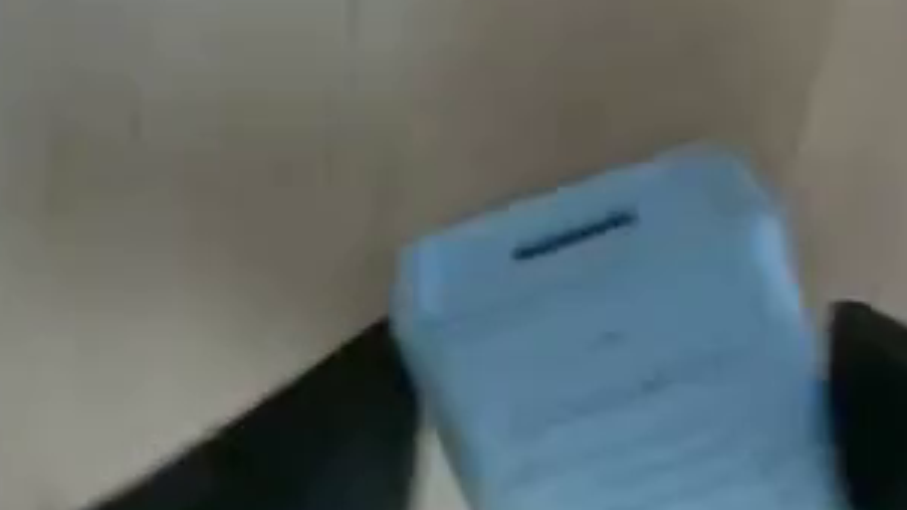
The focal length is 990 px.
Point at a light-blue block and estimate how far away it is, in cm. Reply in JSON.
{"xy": [634, 408], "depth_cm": 8.8}
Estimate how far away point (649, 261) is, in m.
0.09
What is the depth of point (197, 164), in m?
0.10
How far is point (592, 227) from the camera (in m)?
0.09
